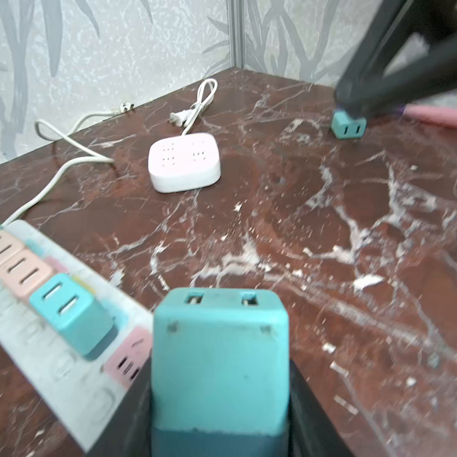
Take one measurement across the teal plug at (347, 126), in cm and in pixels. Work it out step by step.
Actual size ≈ 5.1 cm
Opposite edges: (332, 121), (363, 132)
Apparent size = √((363 - 332)² + (132 - 121)²) = 33 px
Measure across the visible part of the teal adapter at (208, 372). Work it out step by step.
Actual size ≈ 3.8 cm
Opposite edges: (151, 372), (288, 372)
Apparent size = 288 - 151 = 137 px
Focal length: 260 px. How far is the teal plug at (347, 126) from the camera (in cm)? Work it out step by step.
Depth = focal length · actual size / apparent size = 260 · 5.1 / 33 = 40.2 cm
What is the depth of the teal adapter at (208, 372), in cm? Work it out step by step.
Depth = focal length · actual size / apparent size = 260 · 3.8 / 137 = 7.2 cm
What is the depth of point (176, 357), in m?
0.07
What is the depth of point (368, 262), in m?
0.25
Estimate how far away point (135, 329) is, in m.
0.19
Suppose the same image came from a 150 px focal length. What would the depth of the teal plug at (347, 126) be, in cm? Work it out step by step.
Depth = focal length · actual size / apparent size = 150 · 5.1 / 33 = 23.2 cm
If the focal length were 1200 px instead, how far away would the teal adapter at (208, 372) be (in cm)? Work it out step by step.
Depth = focal length · actual size / apparent size = 1200 · 3.8 / 137 = 33.3 cm
